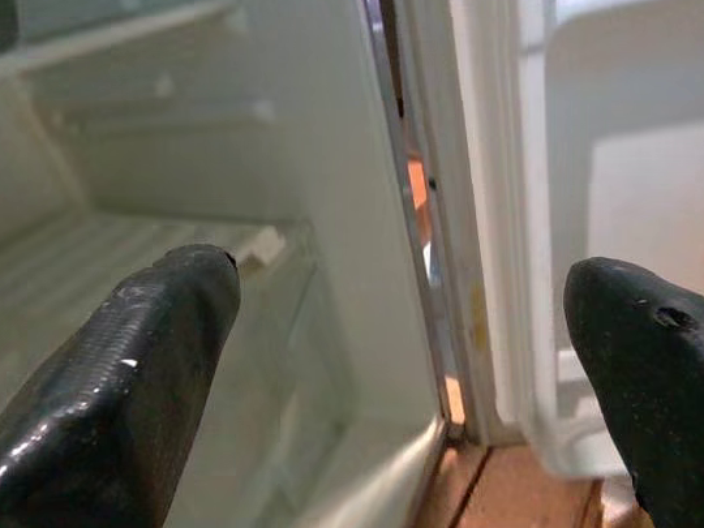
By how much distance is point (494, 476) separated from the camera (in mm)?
501

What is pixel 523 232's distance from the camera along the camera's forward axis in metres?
0.29

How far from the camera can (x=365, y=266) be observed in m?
0.44

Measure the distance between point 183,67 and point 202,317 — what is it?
1.157 ft

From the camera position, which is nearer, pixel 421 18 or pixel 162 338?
pixel 162 338

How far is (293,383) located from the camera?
1.463 ft

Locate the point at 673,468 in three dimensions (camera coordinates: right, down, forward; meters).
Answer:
(0.043, 0.028, 0.071)

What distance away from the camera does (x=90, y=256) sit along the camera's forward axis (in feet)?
1.35

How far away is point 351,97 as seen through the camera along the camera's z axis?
14.03 inches

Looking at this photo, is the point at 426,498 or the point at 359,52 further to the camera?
the point at 426,498

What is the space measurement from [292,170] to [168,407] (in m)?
0.35

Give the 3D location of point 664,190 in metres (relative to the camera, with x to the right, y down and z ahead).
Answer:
(0.198, -0.046, 0.327)

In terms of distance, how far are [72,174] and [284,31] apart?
284 mm

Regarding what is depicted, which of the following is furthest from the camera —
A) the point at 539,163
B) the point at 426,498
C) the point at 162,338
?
the point at 426,498

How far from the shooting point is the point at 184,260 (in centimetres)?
8.7

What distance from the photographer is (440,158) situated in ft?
1.15

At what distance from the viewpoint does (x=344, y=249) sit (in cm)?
43.5

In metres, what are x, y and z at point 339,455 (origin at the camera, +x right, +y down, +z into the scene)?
(-0.012, 0.179, 0.498)

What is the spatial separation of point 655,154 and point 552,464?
0.752 feet

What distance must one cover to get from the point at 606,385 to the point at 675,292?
0.02 metres

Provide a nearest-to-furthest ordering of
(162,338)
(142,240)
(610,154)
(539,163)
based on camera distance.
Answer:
(162,338) → (539,163) → (610,154) → (142,240)

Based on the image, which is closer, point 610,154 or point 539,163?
point 539,163

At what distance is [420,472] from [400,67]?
0.34 m
